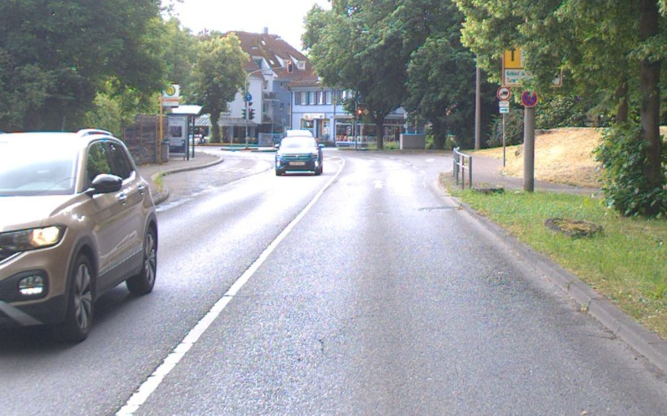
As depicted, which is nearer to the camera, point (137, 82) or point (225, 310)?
point (225, 310)

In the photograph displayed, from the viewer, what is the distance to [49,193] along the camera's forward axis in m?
8.94

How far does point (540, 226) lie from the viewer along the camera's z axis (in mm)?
15866

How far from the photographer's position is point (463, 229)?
1792cm

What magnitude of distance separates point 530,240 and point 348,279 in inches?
148

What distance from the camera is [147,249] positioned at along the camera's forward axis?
10.4 metres

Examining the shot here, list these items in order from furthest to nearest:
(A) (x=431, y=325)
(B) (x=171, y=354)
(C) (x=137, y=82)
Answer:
(C) (x=137, y=82), (A) (x=431, y=325), (B) (x=171, y=354)

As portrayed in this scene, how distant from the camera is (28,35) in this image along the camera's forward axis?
24024mm

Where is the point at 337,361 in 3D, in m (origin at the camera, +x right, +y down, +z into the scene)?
(0.03, 0.99, 7.39)

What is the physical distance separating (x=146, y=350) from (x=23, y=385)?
1.16m

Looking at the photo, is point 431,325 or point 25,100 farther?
point 25,100

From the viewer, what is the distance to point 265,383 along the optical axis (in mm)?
6807

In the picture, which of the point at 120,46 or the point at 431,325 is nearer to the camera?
the point at 431,325

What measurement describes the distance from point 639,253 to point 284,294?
168 inches

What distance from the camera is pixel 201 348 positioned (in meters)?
7.94

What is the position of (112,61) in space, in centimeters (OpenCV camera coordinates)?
(-513, -326, 2544)

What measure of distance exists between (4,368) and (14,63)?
17448 mm

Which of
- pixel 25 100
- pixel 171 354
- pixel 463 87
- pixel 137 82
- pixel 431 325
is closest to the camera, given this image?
pixel 171 354

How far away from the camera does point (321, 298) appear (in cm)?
1036

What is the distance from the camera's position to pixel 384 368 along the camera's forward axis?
23.3 ft

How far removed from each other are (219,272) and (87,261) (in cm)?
399

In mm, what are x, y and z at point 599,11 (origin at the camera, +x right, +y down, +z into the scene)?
(3868, -2724, 15382)

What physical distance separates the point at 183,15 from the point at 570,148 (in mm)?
30595
